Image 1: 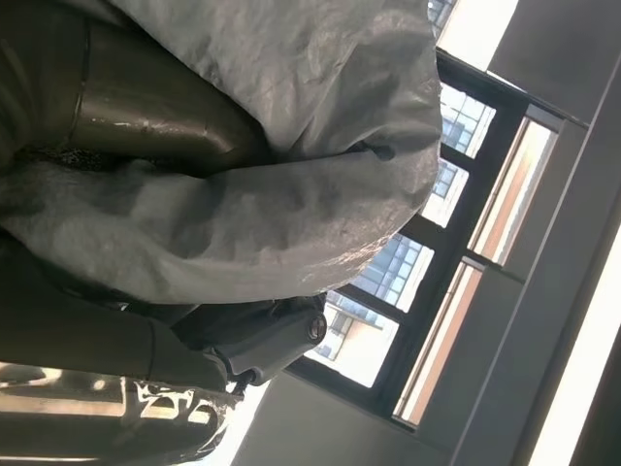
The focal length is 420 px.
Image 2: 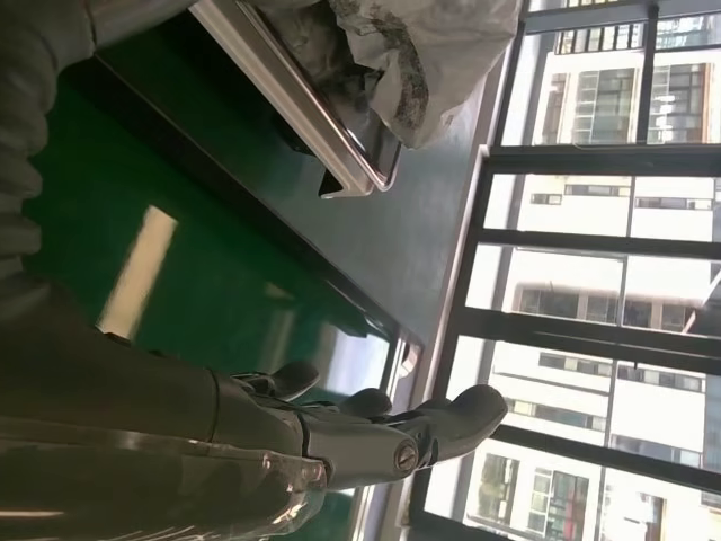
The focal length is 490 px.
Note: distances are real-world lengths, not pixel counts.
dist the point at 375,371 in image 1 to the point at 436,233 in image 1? Straight line: 0.99 metres.
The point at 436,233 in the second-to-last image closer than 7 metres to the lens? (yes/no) Yes
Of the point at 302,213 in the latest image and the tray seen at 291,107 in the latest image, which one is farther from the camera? The point at 302,213 in the latest image is further away.
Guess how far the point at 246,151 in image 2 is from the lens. It's roughly 0.33 metres from the lens.
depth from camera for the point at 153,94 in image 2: 0.27 metres from the camera.
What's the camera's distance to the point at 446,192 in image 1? About 2.89 metres from the camera.
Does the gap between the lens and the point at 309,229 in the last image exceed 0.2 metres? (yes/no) Yes
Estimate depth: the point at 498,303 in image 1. Somewhere near 2.68 metres.
